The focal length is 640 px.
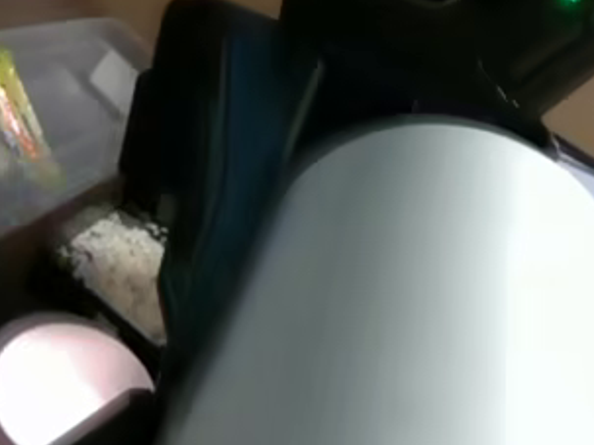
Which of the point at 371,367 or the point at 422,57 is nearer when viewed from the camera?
the point at 371,367

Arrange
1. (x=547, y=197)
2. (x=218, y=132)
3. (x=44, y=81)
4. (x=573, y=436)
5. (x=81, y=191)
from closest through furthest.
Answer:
(x=573, y=436)
(x=547, y=197)
(x=218, y=132)
(x=81, y=191)
(x=44, y=81)

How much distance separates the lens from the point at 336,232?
88 mm

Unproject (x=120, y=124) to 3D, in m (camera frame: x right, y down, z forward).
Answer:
(-0.215, -0.122, 0.821)

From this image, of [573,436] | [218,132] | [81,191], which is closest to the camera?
[573,436]

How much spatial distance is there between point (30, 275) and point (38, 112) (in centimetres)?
22.7

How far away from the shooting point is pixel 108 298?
0.623m

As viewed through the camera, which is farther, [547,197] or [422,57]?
[422,57]

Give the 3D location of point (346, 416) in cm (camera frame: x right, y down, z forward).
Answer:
(0.5, 2.0, 6.7)

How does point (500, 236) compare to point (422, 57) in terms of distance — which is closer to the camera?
point (500, 236)

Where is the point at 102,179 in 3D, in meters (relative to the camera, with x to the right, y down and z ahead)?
(-0.208, -0.048, 0.729)

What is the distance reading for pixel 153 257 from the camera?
2.306 feet

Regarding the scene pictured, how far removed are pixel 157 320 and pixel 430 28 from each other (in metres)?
0.545

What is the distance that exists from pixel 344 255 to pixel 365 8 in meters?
0.081

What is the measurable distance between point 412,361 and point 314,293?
1.7 centimetres

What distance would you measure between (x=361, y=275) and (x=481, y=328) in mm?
16

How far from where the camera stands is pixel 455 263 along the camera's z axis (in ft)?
0.258

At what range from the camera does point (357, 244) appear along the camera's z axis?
0.084 m

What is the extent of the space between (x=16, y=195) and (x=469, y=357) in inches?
24.10

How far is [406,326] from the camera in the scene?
0.238 ft

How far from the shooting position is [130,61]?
0.806 meters

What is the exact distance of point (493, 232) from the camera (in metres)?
0.083

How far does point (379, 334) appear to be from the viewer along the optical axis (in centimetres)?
7.3
